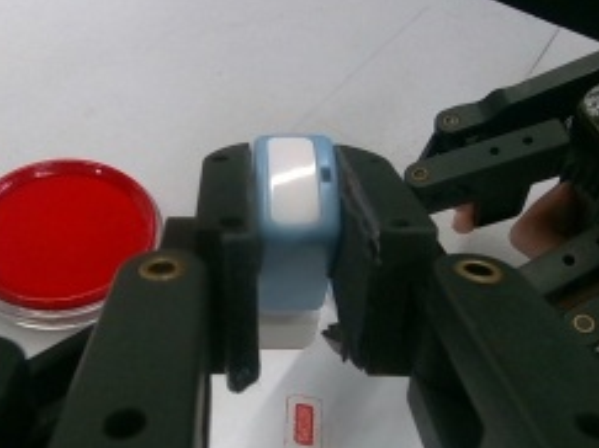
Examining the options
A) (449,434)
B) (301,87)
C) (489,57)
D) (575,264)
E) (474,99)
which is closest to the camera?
(449,434)

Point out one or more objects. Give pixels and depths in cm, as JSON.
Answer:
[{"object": "stamp", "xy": [292, 210], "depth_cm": 10.4}]

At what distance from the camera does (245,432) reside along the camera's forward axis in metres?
0.183

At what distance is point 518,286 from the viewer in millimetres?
78

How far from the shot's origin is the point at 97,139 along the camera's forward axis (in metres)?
0.262

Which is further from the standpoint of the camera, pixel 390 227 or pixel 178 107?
pixel 178 107

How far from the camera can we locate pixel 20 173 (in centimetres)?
21.7

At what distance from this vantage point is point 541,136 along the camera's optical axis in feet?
0.542

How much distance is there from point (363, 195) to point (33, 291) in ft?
0.471

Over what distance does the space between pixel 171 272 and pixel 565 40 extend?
0.460 metres

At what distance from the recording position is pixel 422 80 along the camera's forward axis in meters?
0.362

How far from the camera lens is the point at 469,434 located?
0.077 m

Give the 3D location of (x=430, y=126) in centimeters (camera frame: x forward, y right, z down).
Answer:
(32.9, 7.7, -5.8)

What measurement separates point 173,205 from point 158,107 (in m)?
0.073

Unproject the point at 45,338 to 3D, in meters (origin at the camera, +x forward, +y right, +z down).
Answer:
(0.189, -0.094, 0.043)

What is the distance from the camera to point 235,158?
0.110m

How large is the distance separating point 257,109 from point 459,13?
8.80 inches

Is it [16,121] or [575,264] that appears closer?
[575,264]
